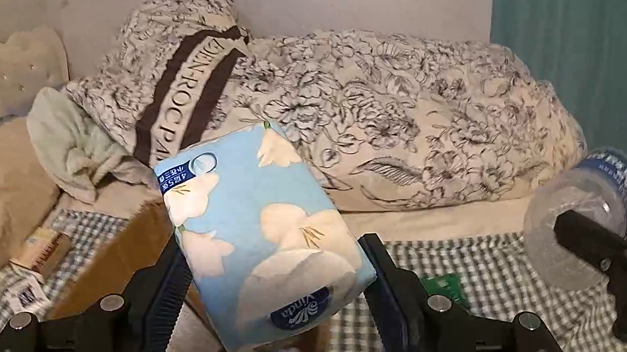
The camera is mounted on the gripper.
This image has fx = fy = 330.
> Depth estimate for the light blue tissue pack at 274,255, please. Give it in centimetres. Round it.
The distance from the camera to the light blue tissue pack at 274,255 is 9 centimetres.
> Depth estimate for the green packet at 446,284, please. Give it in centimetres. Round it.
The distance from the camera to the green packet at 446,284 is 39 centimetres.
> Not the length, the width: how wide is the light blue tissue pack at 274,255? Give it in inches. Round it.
The width across the light blue tissue pack at 274,255 works out to 2 inches.
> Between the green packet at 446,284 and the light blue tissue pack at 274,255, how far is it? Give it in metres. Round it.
The distance of the light blue tissue pack at 274,255 from the green packet at 446,284 is about 0.41 metres.
